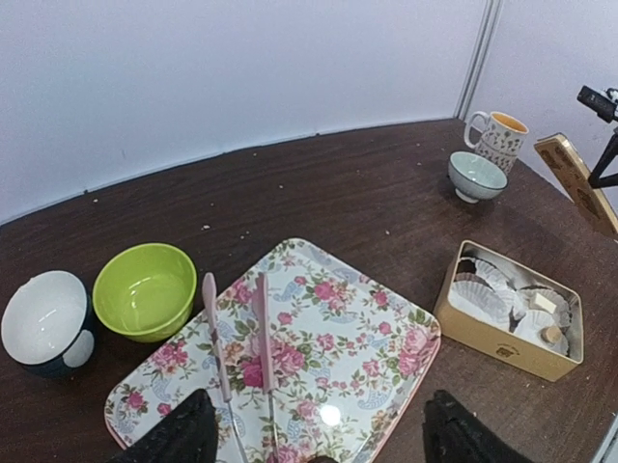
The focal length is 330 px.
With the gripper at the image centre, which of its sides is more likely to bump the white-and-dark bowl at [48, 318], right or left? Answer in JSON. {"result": "left"}
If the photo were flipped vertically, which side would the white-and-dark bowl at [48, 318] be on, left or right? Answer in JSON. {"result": "left"}
